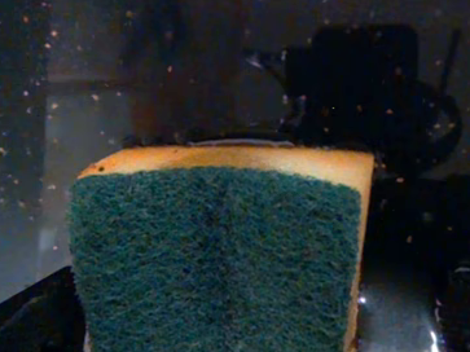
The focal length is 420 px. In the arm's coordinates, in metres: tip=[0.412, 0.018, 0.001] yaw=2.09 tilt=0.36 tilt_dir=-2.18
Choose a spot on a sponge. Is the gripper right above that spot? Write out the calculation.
Sponge: pixel (215, 265)
Spot straight below the gripper: (258, 291)
Offset right in the picture ≈ -0.005 m
Offset up in the picture ≈ 0.014 m
Picture right, in the arm's axes = (cos(yaw), sin(yaw)) = (cos(2.09), sin(2.09)) = (-0.496, 0.868)
Picture up, in the arm's axes = (-sin(yaw), cos(yaw)) = (-0.868, -0.496)
Move = offset right · picture right + offset up · picture up = -0.005 · (-0.496, 0.868) + 0.014 · (-0.868, -0.496) = (-0.010, -0.011) m
New position = tip + move = (0.412, 0.018) + (-0.010, -0.011) = (0.402, 0.007) m
Length of the move = √((-0.010)² + (-0.011)²) = 0.015 m
Lined up (within 0.02 m)? 0.015 < 0.02, so yes
